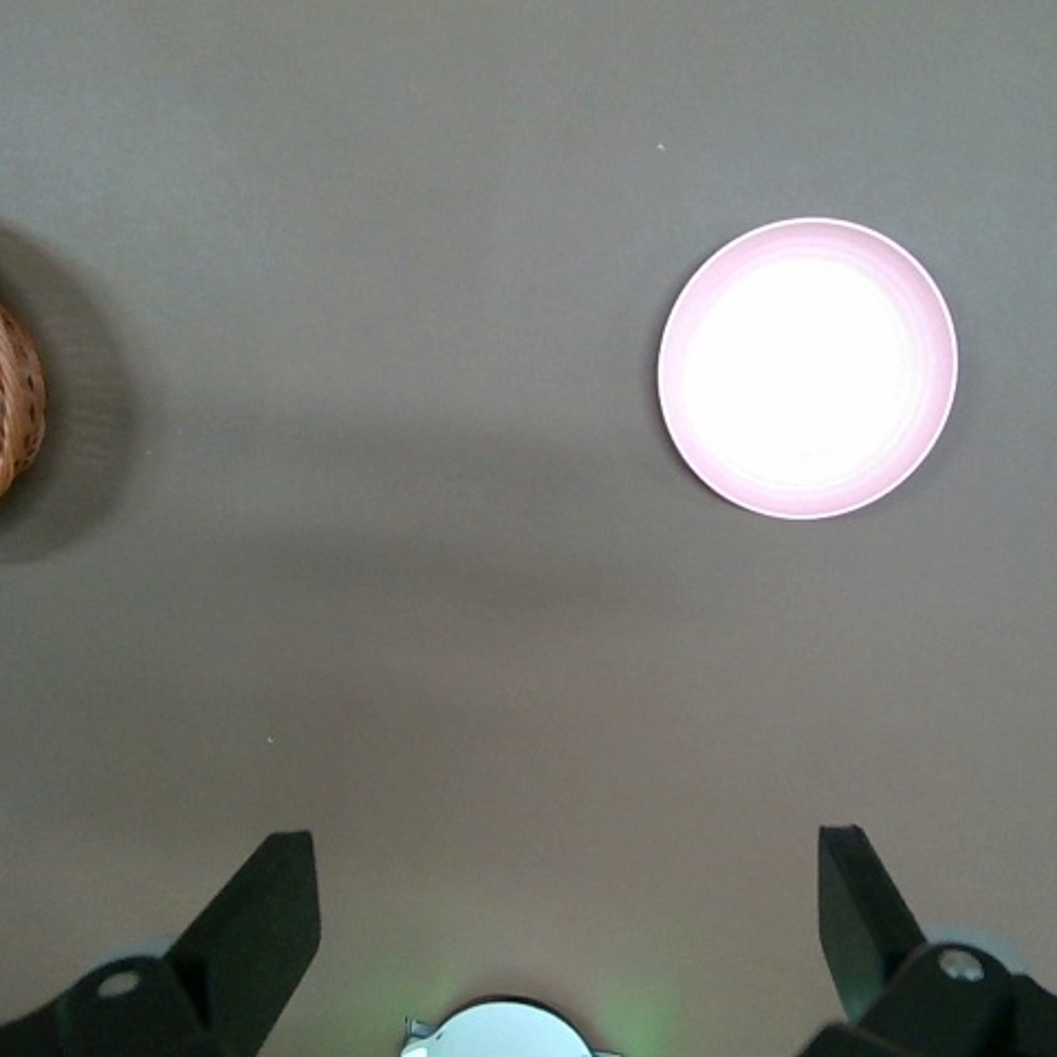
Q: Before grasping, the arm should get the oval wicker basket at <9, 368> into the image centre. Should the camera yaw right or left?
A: Left
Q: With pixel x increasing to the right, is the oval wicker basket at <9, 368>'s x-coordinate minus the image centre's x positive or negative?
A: Negative
